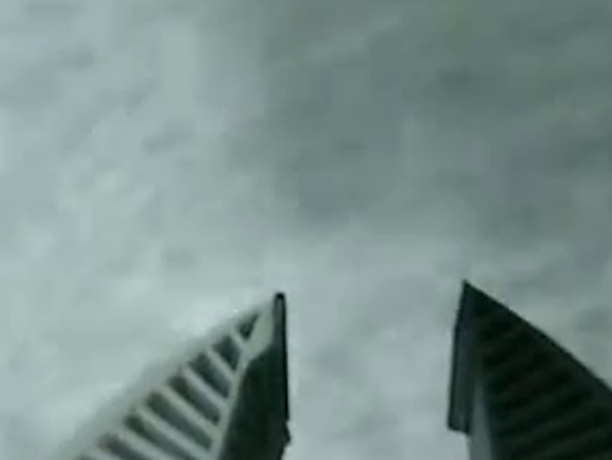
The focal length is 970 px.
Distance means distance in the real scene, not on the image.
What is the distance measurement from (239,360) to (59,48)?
0.056 m

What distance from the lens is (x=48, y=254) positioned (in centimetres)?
14.7

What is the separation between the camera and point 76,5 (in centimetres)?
13.9

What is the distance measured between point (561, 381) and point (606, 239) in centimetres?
3.9

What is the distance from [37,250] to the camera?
14.8 centimetres

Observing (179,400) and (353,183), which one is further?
(353,183)

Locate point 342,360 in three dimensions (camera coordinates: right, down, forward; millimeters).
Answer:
(5, 19, 145)

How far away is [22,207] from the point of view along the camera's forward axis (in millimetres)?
146

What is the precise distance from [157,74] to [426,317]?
0.052 meters

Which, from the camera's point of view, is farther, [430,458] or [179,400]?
[430,458]

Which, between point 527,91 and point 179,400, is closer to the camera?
point 179,400

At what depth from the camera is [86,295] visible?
148 millimetres

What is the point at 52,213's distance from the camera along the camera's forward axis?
0.146m

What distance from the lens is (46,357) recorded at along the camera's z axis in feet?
0.496

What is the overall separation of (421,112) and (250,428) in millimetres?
51

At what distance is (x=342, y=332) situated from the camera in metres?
0.144

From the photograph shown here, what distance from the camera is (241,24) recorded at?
0.136m

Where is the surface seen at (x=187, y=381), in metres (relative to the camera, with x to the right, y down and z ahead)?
(-0.013, 0.017, 0.109)

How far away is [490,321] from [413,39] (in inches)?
1.66

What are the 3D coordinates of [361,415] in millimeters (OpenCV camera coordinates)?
(8, 28, 147)

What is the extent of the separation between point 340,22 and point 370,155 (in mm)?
19
